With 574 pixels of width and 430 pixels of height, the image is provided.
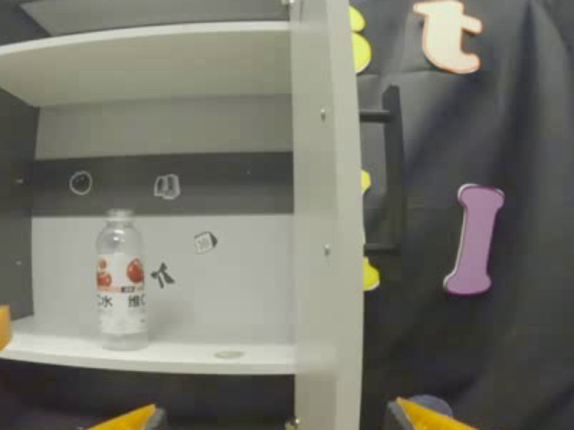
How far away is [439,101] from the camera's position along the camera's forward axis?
1.06 metres

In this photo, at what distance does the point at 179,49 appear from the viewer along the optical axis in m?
0.56

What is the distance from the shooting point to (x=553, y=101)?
103.3cm

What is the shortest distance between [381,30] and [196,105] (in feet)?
1.97

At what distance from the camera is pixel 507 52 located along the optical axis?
42.12 inches

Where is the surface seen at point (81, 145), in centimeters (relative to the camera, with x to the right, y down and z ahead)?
(-38.0, -14.8, 78.7)

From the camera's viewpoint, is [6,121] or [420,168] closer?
[6,121]

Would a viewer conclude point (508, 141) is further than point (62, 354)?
Yes

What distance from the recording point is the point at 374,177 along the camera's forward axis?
103.2cm

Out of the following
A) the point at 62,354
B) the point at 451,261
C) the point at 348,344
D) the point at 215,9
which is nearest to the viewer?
the point at 348,344

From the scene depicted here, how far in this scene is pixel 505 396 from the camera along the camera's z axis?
3.398 feet

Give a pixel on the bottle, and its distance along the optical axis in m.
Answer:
(120, 278), 0.568 m

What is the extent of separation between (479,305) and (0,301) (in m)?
1.03

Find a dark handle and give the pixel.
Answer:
(394,171)

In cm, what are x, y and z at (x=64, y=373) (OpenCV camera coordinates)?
(-42.7, 34.4, 76.3)

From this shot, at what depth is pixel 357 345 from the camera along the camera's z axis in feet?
0.82

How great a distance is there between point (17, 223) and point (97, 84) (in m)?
0.31

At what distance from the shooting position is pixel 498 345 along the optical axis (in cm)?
104.2

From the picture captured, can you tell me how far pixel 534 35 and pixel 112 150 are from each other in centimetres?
113.9
